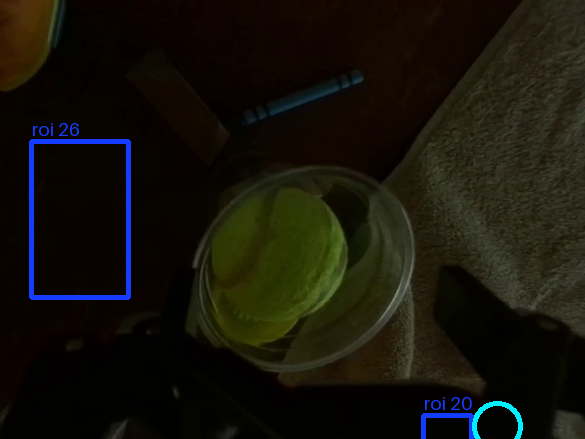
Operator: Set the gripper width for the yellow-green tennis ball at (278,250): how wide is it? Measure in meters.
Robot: 0.057 meters.
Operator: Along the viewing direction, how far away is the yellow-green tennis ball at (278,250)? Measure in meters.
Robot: 0.184 meters.
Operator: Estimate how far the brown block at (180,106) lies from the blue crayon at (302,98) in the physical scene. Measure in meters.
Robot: 0.074 meters.
